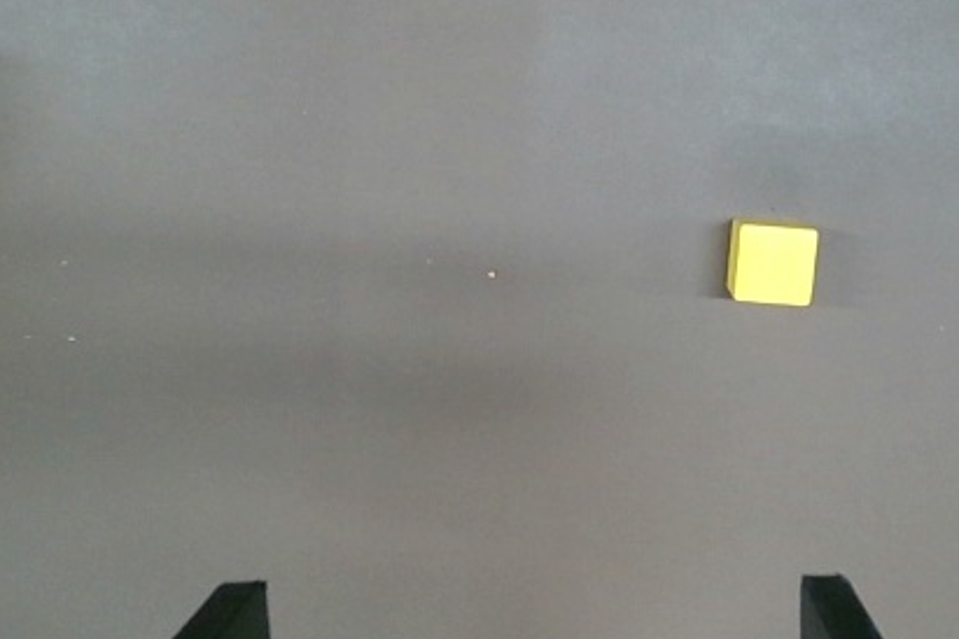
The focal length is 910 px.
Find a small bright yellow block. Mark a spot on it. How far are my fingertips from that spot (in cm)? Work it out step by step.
Where the fingertips would meet: at (536, 595), depth ~ 16.4 cm
Small bright yellow block: at (773, 257), depth ~ 57.2 cm
Forward = object depth - fingertip depth = 57.2 - 16.4 = 40.8 cm
Right of the fingertips ~ 12.3 cm
Down from the fingertips ~ -6.6 cm
Straight-line distance = sqrt(forward**2 + right**2 + down**2) = sqrt(40.8**2 + 12.3**2 + (-6.6)**2) = 43.1 cm
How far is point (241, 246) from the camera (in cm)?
63.7
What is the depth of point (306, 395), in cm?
65.0
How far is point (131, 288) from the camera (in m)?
0.65
